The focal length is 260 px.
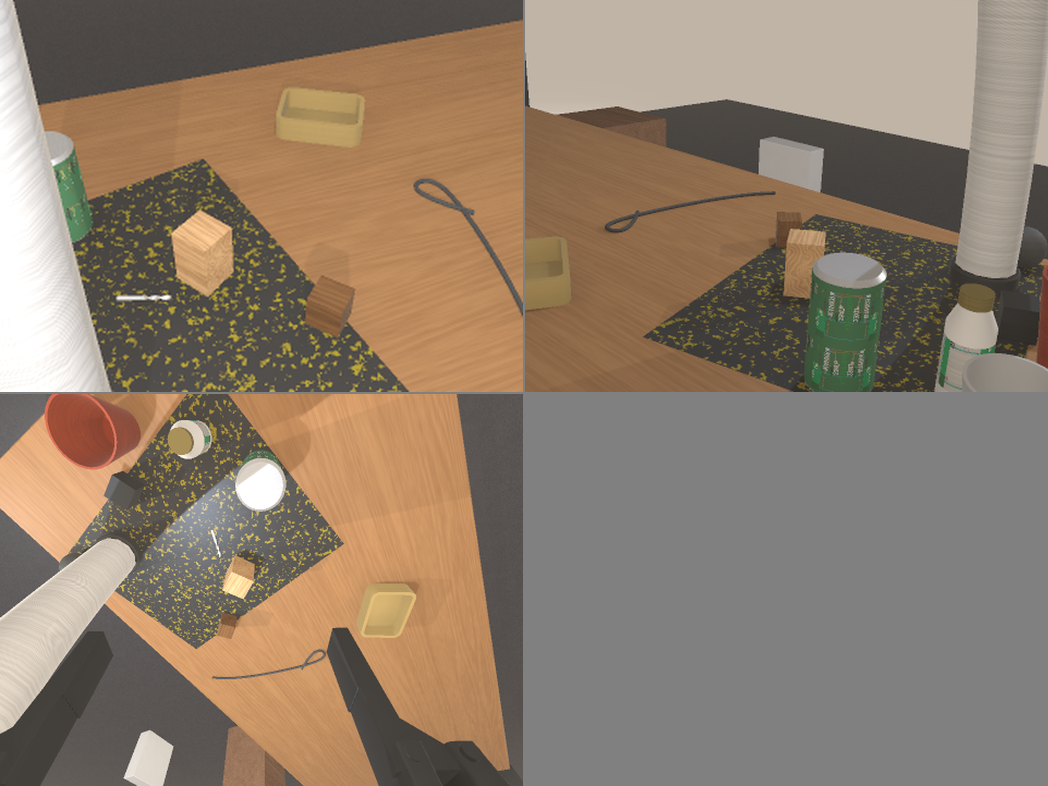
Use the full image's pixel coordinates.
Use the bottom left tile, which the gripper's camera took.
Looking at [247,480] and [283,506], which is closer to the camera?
[247,480]

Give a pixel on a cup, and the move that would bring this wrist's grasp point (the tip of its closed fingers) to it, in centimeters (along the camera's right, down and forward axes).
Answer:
(89, 429), offset (-23.6, -26.0, 25.6)

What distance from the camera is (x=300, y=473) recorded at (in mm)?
439

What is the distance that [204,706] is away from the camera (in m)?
2.312

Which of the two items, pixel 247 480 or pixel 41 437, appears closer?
pixel 247 480

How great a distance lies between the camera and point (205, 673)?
71.7 centimetres

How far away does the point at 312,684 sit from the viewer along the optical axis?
0.741 meters

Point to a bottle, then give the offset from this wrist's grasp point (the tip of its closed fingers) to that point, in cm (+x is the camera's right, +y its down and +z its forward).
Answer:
[190,439], offset (-7.1, -20.9, 20.2)

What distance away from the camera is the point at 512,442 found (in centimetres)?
120.8

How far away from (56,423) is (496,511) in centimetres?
181.6

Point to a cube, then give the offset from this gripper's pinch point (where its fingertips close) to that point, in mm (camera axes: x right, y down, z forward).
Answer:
[123, 490], offset (-208, -186, 298)

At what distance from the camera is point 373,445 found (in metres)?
0.418

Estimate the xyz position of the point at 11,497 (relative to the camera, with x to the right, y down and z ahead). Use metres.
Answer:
(-0.463, -0.170, 0.453)

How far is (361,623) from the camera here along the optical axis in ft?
1.926

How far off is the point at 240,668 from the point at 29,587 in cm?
173.5

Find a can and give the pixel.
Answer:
(261, 481)

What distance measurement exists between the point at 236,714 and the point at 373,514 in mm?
703

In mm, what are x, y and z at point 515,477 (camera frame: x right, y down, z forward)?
(1210, -536, 1288)

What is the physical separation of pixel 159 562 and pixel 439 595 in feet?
1.982

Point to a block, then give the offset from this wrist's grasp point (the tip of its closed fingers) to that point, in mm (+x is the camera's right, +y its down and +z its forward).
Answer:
(239, 577), offset (-24, -45, 355)

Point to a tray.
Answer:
[384, 609]

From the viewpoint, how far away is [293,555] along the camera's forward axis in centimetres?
52.1

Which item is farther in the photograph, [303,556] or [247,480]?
[303,556]
